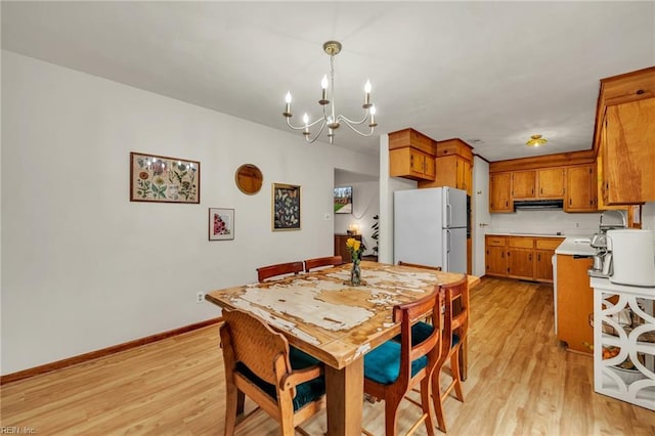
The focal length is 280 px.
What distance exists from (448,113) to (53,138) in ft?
12.0

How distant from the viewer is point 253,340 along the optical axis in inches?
44.8

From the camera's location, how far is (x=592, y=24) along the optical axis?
1.69 meters

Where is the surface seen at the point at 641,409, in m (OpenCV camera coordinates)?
(2.00, 1.22, 1.79)

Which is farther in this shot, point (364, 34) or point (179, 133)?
point (179, 133)

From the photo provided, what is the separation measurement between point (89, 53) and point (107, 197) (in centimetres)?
111

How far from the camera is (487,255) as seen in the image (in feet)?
18.5

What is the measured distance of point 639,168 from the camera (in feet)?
7.13

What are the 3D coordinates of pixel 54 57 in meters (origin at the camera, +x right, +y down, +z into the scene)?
(-2.06, -1.21, 2.13)

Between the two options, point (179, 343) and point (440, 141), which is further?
point (440, 141)

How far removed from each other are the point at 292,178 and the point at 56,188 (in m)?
2.42

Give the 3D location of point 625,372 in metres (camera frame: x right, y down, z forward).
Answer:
(2.09, 1.08, 1.97)

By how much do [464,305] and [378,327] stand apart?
0.89 metres

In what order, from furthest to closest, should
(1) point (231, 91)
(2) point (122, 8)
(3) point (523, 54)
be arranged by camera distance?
(1) point (231, 91), (3) point (523, 54), (2) point (122, 8)

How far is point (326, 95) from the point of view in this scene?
2678mm

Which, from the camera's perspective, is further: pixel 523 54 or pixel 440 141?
pixel 440 141

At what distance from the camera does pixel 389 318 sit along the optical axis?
4.24 ft

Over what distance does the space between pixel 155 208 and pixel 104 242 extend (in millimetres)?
492

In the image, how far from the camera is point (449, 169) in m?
4.21

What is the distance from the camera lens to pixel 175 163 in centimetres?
286

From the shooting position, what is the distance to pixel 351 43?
1886 mm

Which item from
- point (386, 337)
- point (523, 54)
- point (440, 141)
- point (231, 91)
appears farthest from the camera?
point (440, 141)

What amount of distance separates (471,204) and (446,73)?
3.20m
